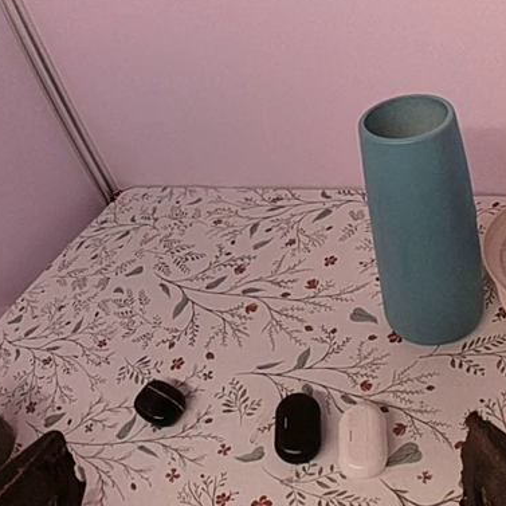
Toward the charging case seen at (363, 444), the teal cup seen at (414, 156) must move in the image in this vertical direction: down.
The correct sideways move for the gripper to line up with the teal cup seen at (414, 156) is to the right.
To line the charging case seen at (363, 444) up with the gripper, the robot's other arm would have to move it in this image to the left.
